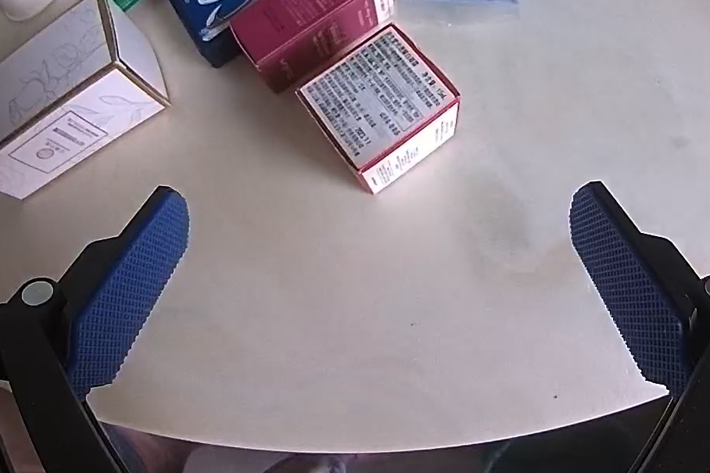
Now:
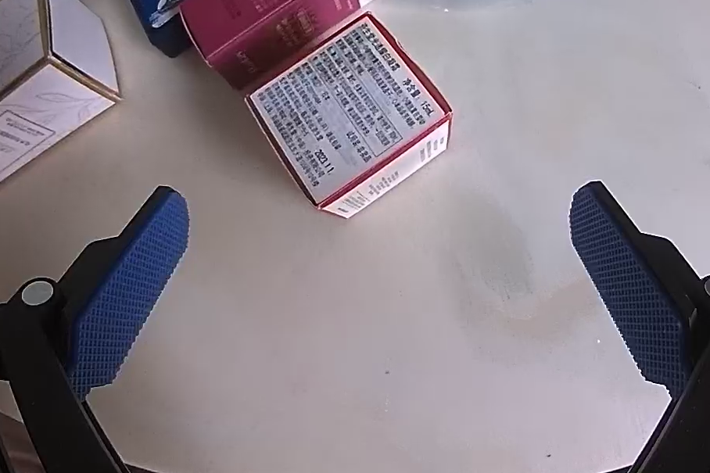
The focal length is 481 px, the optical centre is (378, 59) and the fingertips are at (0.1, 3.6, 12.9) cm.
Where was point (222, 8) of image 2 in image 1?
[267, 23]
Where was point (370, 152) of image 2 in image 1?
[399, 127]
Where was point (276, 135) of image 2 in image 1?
[323, 118]
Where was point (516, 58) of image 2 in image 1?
[509, 61]
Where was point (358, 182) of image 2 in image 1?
[389, 152]
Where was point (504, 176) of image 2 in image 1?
[504, 156]
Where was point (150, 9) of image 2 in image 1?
[199, 25]
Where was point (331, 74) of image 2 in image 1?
[365, 70]
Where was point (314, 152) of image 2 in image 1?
[355, 130]
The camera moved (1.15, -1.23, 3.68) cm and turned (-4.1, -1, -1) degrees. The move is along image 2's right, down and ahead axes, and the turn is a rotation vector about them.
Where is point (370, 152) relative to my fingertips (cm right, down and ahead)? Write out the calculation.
Match in image 1: (399, 127)
Lens distortion: small
Without the rotation = (399, 127) rotated by (4.1, 1, 1) degrees = (406, 93)
Parallax in y = 93 - 152 = -59 px
Pixels from centre = 93 - 59 = 34 px
Depth = (focal length * move down - pixels from centre * move ahead) / parallax = (481 * (-1.23) - 34 * 3.68) / (-59) = (-591.63 - 125.12) / (-59) = -716.75 / (-59) = 12.1 cm
Right of the camera = (x - centre x) * depth / focal length = (370 - 378) * 12.1 / 481 = -0.2 cm
Down from the camera = (y - centre y) * depth / focal length = (152 - 59) * 12.1 / 481 = 2.3 cm
From the fingertips = (right, down, depth) - fingertips = (-0.2, 2.3, 12.1) - (0.1, 3.6, 12.9) = (-0.3, -1.3, -0.8) cm
Between the fingers? maybe
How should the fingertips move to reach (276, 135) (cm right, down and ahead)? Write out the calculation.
Match in image 1: (323, 118)
Lens distortion: small
Without the rotation = (323, 118) rotated by (4.1, 1, 1) degrees = (331, 82)
Parallax in x = 331 - 276 = 55 px
Pixels from centre = 331 - 378 = -47 px
Depth = (focal length * move right - pixels from centre * move ahead) / parallax = (481 * 1.15 - (-47) * 3.68) / 55 = (553.15 - (-172.96)) / 55 = 726.11 / 55 = 13.2 cm
Right of the camera = (x - centre x) * depth / focal length = (276 - 378) * 13.2 / 481 = -2.8 cm
Down from the camera = (y - centre y) * depth / focal length = (135 - 59) * 13.2 / 481 = 2.1 cm
From the fingertips = (right, down, depth) - fingertips = (-2.8, 2.1, 13.2) - (0.1, 3.6, 12.9) = (-2.9, -1.5, 0.3) cm
Between the fingers? maybe
